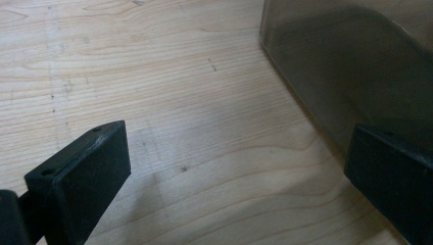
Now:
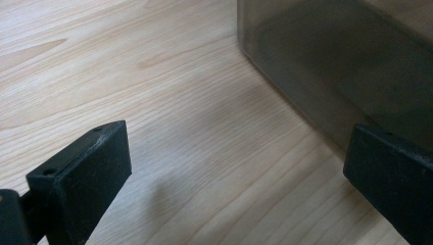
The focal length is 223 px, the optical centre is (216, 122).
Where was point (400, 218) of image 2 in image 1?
on the gripper
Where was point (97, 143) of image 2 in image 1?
on the gripper
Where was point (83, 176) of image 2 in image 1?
on the gripper
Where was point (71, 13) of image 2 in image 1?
out of view
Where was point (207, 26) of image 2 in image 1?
out of view
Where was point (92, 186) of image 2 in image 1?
on the gripper
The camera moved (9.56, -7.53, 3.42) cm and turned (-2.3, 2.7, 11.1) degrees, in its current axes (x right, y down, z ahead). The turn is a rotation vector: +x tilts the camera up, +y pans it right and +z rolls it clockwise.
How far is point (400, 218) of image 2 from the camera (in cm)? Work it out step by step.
Same point in image 1: it moves with the camera, so can't triangulate
Estimated depth ≈ 6.7 cm
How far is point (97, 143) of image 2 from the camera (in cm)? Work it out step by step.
Same point in image 1: it moves with the camera, so can't triangulate
Estimated depth ≈ 6.9 cm
